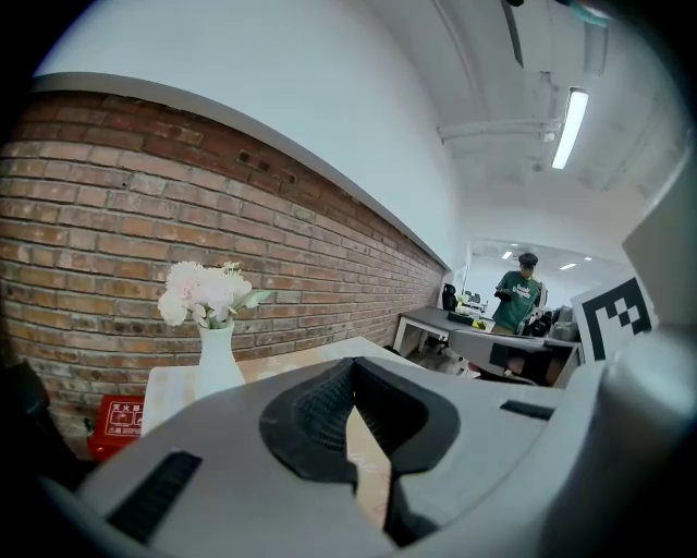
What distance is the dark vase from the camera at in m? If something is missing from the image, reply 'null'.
null

